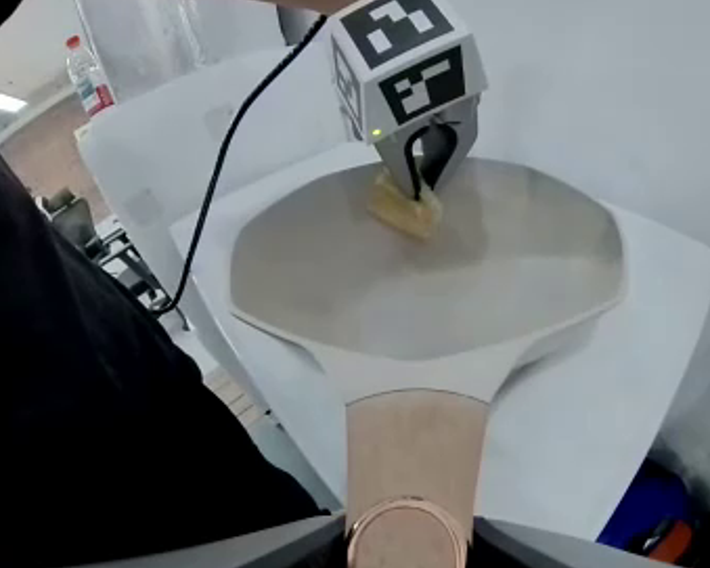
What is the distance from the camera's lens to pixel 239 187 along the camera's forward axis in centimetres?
65.7

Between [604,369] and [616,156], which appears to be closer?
[604,369]

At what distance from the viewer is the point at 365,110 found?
7.18 inches

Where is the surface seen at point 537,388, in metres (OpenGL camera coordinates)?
(0.107, -0.058, -0.158)

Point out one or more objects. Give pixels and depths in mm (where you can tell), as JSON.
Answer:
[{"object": "table", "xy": [664, 323], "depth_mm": 165}, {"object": "pan", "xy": [478, 279]}, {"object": "scrubber", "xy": [405, 212], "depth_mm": 338}, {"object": "wooden handle", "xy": [405, 554]}]

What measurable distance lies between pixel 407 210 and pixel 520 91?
24.4cm

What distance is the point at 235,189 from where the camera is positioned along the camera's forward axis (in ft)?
2.143

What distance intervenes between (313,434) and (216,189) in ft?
1.949

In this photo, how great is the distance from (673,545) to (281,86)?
1098mm

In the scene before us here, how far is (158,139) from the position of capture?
54.8 cm

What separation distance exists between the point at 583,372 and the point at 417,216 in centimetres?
22.6

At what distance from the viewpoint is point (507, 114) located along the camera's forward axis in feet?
1.326

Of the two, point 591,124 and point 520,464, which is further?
point 591,124

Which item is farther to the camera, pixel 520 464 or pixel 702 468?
pixel 702 468

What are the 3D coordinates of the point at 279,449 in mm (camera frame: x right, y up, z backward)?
(-306, -605, -1086)

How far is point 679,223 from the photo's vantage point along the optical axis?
250mm

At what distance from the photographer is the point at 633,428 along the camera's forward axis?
0.388 ft

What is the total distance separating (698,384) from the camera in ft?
0.826
